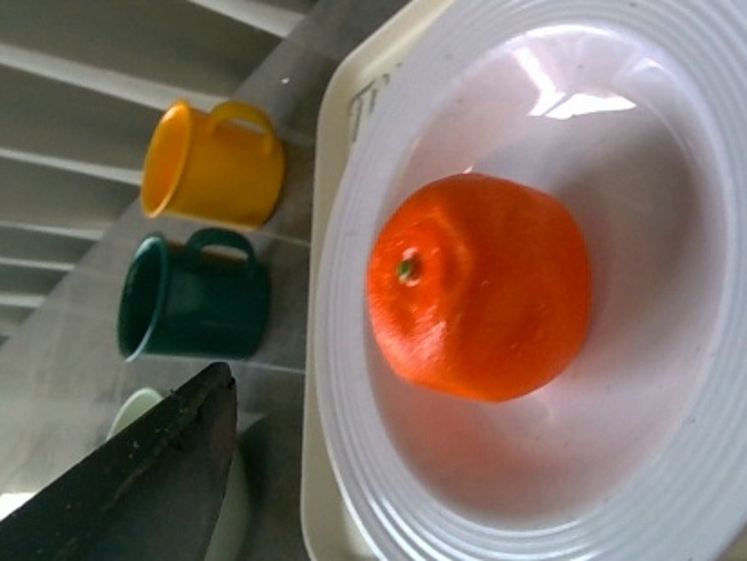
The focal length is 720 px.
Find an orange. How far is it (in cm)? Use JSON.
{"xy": [478, 270], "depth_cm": 20.8}
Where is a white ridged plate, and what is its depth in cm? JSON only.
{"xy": [614, 73], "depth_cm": 24.4}
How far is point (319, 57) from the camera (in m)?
0.471
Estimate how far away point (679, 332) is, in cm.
21.4
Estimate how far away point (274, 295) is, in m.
0.448
